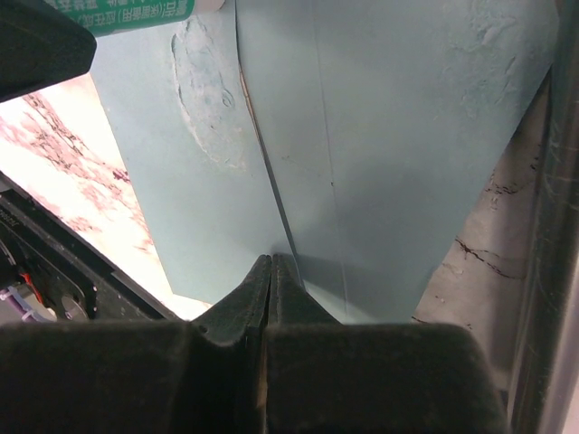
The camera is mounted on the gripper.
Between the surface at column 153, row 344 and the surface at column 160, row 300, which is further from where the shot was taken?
surface at column 160, row 300
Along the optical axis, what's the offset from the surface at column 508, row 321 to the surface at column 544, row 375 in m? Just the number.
-0.026
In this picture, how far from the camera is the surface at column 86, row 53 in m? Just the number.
0.084
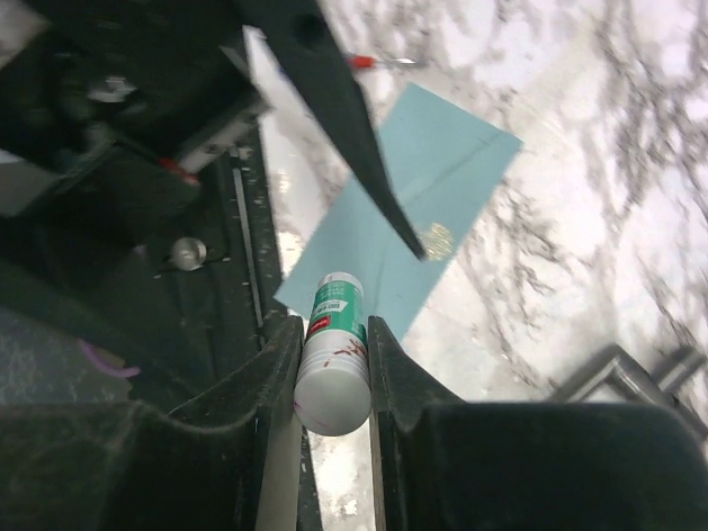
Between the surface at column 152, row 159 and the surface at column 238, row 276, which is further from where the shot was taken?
surface at column 238, row 276
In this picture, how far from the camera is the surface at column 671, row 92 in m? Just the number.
0.355
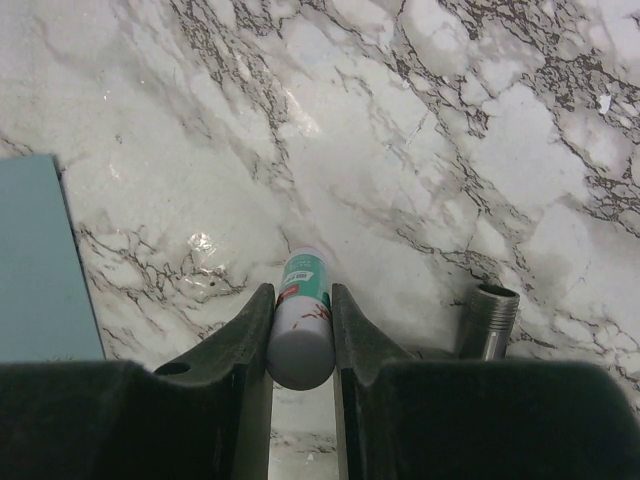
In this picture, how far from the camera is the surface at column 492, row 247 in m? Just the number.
0.188
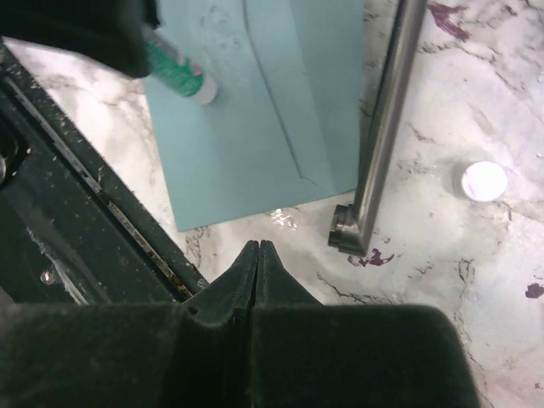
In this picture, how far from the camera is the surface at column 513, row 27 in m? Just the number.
0.164
